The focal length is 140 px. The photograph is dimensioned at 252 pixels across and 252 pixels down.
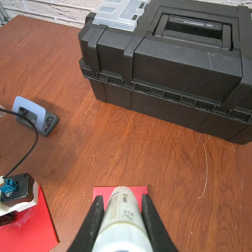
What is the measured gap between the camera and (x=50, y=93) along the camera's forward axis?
0.411 meters

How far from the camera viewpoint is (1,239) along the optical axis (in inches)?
9.88

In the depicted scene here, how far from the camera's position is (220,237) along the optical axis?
10.08 inches

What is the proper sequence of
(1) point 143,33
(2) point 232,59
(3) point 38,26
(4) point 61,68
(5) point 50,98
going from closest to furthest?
1. (2) point 232,59
2. (1) point 143,33
3. (5) point 50,98
4. (4) point 61,68
5. (3) point 38,26

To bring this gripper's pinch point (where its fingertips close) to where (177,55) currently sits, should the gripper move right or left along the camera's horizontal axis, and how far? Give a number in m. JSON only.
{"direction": "right", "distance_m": 0.080}

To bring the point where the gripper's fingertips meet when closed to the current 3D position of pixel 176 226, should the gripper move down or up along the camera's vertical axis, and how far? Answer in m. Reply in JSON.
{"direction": "down", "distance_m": 0.123}

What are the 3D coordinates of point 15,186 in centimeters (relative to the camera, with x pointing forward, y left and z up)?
(19.1, 15.0, -7.6)

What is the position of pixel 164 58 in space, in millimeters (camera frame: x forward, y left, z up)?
(222, -60, 99)

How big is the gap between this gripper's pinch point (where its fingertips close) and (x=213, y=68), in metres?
0.214

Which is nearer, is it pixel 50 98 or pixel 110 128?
pixel 110 128

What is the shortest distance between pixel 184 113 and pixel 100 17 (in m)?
0.238

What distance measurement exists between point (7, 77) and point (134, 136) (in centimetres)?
44.1

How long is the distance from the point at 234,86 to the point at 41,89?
1.521ft

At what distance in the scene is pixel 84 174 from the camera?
1.001 feet

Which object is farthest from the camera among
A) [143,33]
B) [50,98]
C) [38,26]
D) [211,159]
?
[38,26]

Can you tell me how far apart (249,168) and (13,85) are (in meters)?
0.654

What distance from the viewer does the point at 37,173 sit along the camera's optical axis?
0.304 m

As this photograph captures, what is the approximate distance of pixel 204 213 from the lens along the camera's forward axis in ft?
0.894

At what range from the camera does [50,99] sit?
399mm

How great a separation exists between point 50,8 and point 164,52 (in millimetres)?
608

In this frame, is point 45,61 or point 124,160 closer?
point 124,160

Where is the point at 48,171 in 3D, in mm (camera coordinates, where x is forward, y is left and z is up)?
(306, 167, -92)

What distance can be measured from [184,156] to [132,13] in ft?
0.964

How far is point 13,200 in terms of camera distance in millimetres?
189

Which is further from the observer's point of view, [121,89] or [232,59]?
[121,89]

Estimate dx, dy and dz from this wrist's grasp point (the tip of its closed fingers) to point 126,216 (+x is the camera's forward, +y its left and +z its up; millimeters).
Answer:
(-33, -1, 12)

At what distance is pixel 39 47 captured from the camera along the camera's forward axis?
0.514m
